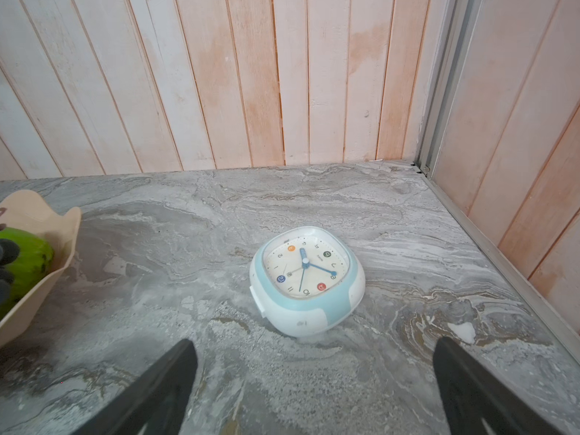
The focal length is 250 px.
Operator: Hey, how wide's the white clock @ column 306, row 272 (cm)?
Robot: 9.7 centimetres
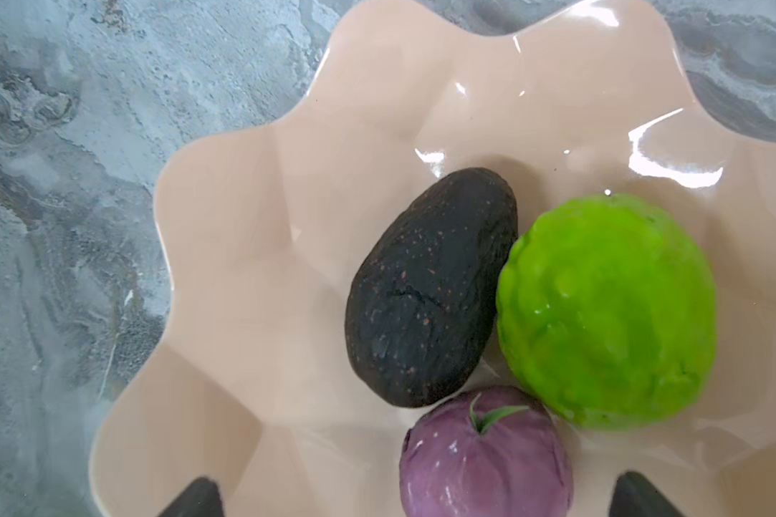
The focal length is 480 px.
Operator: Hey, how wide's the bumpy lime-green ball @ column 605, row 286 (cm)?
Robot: 6.5 centimetres
